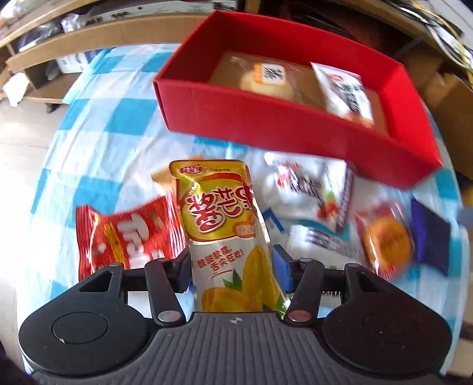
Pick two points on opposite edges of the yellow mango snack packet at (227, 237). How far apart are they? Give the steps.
True size ≈ 5.3 cm
Endpoints: (189, 245), (266, 230)
Size in pixels = sqrt((266 - 189)^2 + (245 - 230)^2) = 78 px
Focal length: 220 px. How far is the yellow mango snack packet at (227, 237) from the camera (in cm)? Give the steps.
Distance from the camera = focal length * true size / size in pixels = 220 * 5.3 / 78 = 14.9 cm
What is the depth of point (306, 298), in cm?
6.9
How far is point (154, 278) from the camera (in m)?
0.082
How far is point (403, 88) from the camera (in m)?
0.205
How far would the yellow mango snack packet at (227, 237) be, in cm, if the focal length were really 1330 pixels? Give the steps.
Distance from the camera = focal length * true size / size in pixels = 1330 * 5.3 / 78 = 90.4 cm
